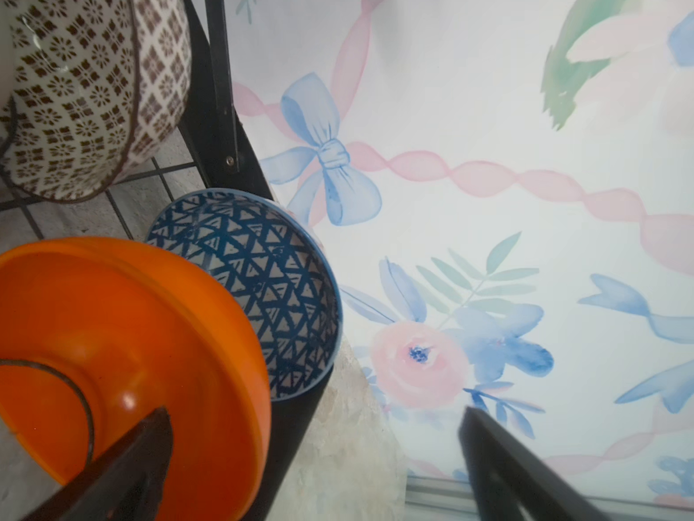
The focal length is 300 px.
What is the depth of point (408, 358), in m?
0.39
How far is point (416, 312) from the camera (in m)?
0.35
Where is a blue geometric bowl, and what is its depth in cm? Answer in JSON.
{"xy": [225, 229], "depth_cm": 19.0}
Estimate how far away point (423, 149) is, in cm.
27.0
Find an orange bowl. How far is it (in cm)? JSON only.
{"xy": [104, 308], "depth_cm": 11.1}
